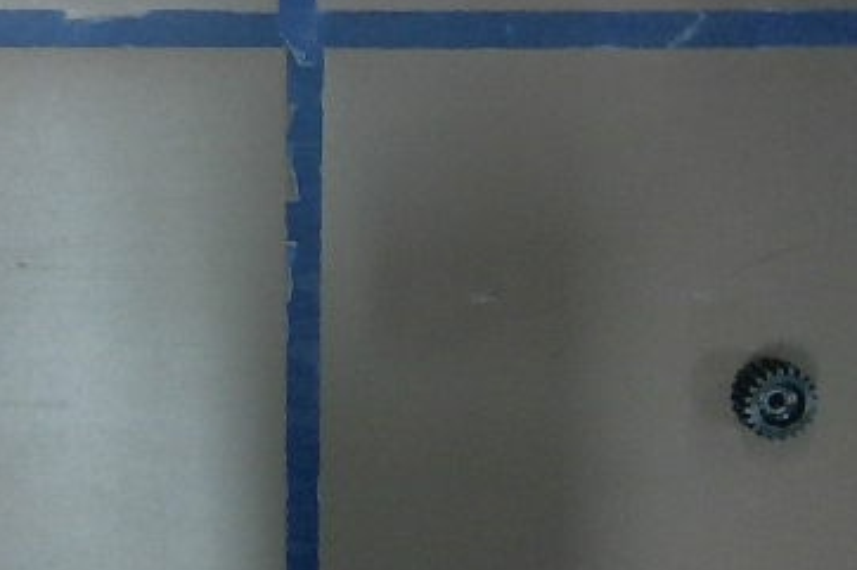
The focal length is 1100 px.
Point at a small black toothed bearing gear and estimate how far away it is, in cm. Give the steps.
Position in the image: (772, 393)
Edge pixels: (743, 368), (804, 428)
Size in pixels = √((804 − 743)² + (428 − 368)²) = 86 px
Actual size ≈ 2.3 cm
Depth = focal length × actual size ÷ size in pixels = 1100 × 2.3 ÷ 86 = 29.4 cm
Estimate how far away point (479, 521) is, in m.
0.324
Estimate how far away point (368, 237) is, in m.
0.306
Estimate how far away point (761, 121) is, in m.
0.300
